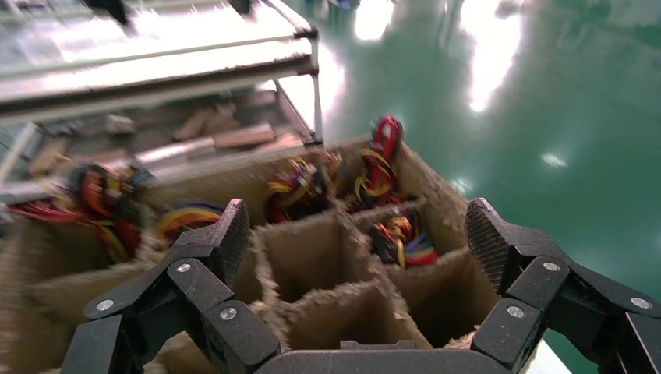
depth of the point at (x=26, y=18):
115.0 centimetres.
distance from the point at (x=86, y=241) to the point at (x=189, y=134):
115.0 centimetres.
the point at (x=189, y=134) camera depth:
141.6 centimetres.
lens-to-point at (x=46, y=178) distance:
119.6 centimetres.
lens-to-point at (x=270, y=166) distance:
38.5 centimetres.
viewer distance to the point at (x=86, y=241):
35.7 centimetres.
